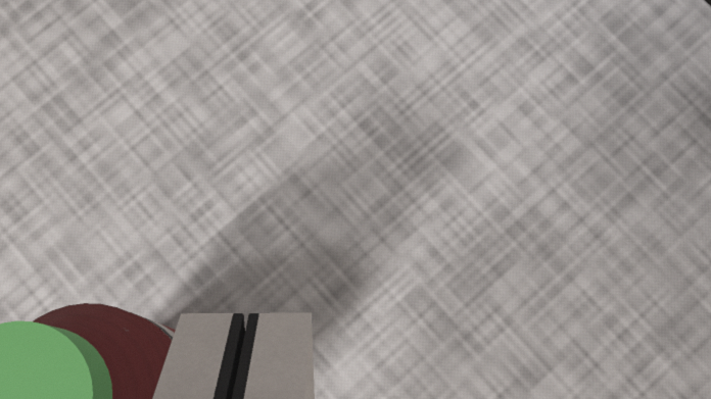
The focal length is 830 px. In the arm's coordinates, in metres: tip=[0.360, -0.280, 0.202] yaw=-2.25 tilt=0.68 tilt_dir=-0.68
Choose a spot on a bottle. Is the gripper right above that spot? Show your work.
Bottle: pixel (54, 394)
Spot straight below the gripper: (307, 384)
Error right in the picture ~ -0.041 m
Error up in the picture ~ -0.003 m
Picture right, in the arm's axes = (cos(yaw), sin(yaw)) = (cos(-2.25), sin(-2.25)) = (-0.628, -0.778)
Picture up, in the arm's axes = (-sin(yaw), cos(yaw)) = (0.778, -0.628)
Move = error right * picture right + error up * picture up = -0.041 * (-0.628, -0.778) + (-0.003) * (0.778, -0.628) = (0.023, 0.034) m
New position = tip + move = (0.360, -0.280) + (0.023, 0.034) = (0.383, -0.246) m
Length of the move = sqrt(0.023**2 + 0.034**2) = 0.041 m
Lined up (within 0.02 m)? 0.041 >= 0.02, so no
